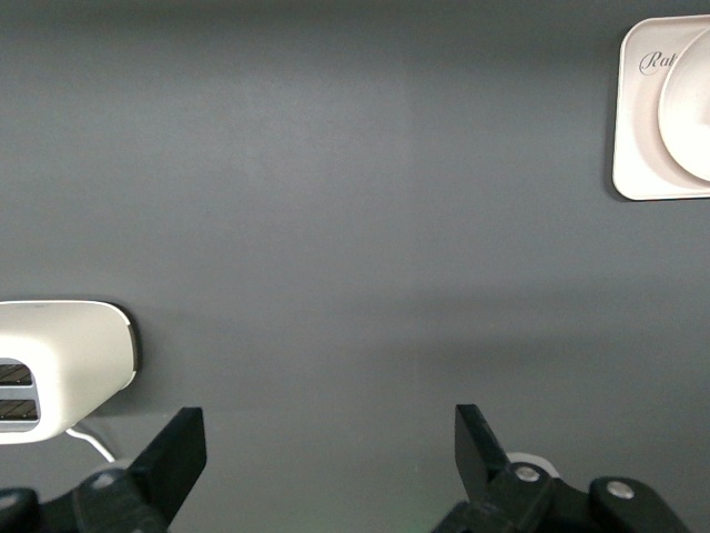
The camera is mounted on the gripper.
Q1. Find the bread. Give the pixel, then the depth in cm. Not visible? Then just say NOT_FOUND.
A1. NOT_FOUND

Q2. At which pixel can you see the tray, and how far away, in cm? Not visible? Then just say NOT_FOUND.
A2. (635,133), 56 cm

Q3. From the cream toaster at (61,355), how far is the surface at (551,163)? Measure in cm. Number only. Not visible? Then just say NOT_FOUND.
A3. 64

